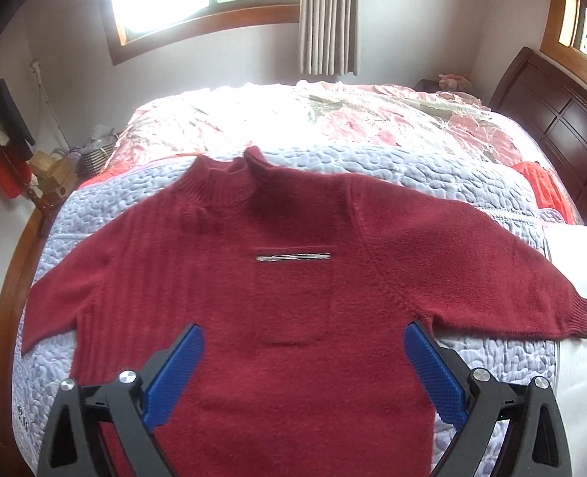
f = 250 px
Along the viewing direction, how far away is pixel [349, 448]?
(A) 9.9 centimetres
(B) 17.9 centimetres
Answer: (B)
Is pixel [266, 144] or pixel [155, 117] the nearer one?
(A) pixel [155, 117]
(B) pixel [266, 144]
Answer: (B)
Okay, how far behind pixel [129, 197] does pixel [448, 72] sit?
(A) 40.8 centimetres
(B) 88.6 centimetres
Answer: (B)
